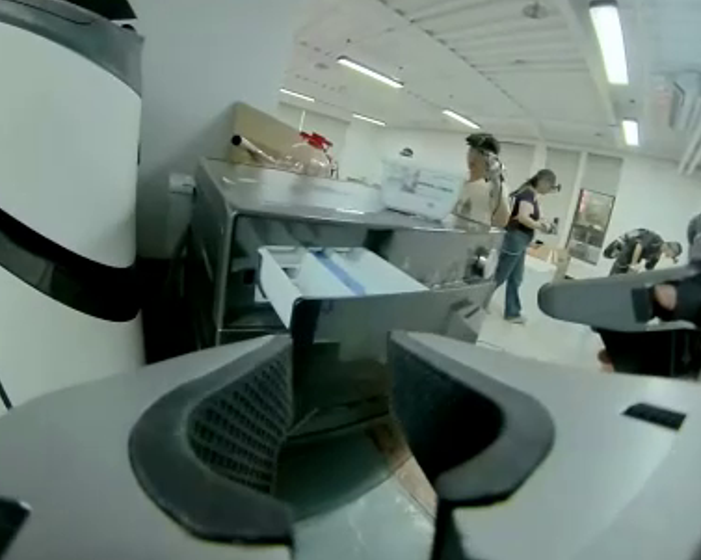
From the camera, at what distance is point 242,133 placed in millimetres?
1328

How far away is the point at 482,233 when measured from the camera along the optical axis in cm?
51.8

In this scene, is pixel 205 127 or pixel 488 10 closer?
pixel 205 127

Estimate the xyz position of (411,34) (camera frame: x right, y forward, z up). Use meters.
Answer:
(0.740, 2.335, 2.696)

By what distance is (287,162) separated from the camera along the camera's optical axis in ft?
3.459

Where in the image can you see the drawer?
(335,280)

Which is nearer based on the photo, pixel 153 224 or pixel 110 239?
pixel 110 239

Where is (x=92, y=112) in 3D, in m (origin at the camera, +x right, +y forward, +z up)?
(-0.329, 0.230, 0.187)

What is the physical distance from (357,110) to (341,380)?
546.1 cm

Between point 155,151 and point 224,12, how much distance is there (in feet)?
2.874

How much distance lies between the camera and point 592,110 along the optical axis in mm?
2885

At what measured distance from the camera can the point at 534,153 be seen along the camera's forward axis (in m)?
4.562

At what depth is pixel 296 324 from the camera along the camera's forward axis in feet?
0.533

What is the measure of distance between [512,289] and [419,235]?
2.912 m

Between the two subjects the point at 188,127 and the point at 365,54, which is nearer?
the point at 188,127

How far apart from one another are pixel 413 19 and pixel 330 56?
5.600ft

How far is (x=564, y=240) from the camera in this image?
4407mm

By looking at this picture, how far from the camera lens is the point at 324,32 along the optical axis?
2630 millimetres
